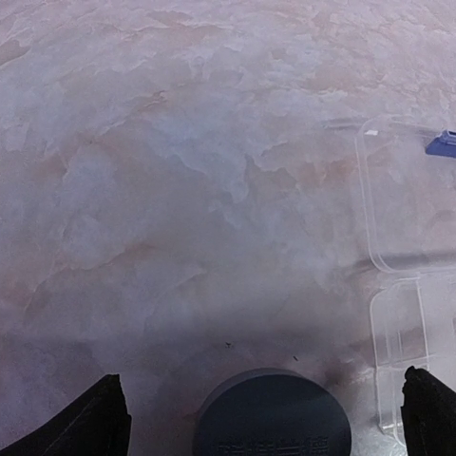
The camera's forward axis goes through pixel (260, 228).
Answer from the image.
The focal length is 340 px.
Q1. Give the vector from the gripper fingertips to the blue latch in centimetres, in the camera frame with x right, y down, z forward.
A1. (10.3, -9.6, 6.4)

